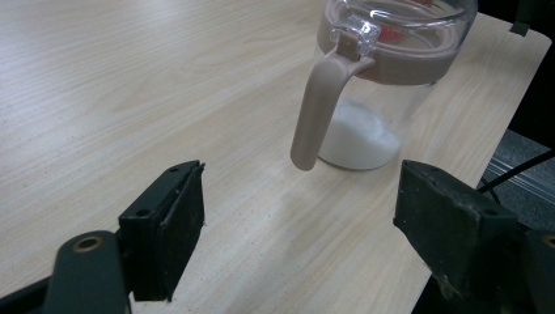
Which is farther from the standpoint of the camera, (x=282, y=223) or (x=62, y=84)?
(x=62, y=84)

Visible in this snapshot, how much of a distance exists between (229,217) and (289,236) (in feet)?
0.125

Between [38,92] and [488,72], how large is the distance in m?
0.450

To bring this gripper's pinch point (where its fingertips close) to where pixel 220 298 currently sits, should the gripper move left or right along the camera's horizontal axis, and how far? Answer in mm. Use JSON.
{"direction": "left", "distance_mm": 39}

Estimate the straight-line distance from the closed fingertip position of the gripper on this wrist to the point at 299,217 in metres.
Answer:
0.072

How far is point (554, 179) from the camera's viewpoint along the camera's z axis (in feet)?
3.303

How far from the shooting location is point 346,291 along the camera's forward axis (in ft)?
0.499

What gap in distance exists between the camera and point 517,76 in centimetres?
32.6

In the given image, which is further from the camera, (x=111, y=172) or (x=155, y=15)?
(x=155, y=15)

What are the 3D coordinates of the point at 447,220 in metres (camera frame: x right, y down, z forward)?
(0.045, 0.017, 0.075)

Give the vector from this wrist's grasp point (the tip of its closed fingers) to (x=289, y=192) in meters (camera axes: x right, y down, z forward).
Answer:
(-0.001, 0.016, 0.077)

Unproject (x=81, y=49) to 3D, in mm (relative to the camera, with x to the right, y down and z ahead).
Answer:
(-191, -106, 275)

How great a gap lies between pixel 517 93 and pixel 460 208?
1.063 ft

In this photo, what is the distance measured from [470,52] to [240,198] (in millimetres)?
353

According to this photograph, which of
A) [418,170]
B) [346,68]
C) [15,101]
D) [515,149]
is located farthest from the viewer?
[515,149]

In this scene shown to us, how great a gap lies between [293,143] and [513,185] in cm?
118.5

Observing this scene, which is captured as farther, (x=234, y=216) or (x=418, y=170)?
(x=234, y=216)

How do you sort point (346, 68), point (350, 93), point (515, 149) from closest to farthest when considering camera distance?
1. point (346, 68)
2. point (350, 93)
3. point (515, 149)

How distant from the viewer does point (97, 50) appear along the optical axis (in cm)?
27.7

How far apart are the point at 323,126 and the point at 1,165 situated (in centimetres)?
20.4

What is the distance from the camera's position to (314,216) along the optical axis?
180mm

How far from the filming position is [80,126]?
0.688 ft

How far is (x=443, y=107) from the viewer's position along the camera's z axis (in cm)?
27.0

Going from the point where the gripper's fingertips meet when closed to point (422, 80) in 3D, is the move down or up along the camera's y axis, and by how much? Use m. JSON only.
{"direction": "up", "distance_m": 0.047}

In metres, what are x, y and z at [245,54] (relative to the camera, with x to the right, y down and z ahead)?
(-0.034, -0.108, 0.299)

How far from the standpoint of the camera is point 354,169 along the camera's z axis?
20.8cm

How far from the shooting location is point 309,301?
0.482 ft
